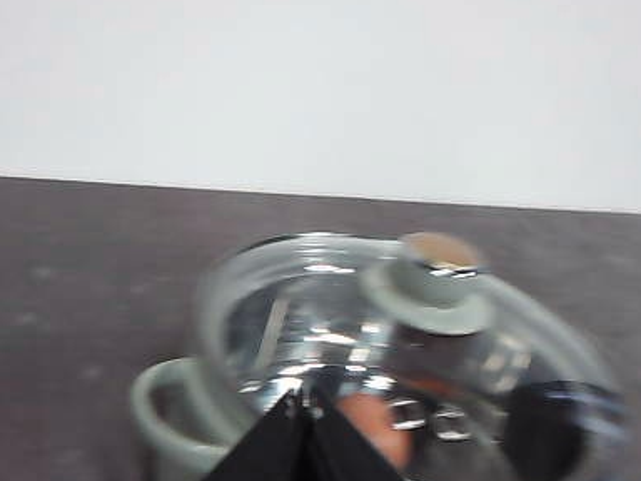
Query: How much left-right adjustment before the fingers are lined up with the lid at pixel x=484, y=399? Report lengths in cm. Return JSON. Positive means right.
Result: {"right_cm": 11.8}
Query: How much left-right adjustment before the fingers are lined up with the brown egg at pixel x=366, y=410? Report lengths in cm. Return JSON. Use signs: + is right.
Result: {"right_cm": 3.8}
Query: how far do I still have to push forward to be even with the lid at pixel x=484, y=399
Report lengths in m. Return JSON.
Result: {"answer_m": 0.316}
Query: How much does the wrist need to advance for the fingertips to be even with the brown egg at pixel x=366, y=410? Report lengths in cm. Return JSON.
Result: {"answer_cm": 28.0}
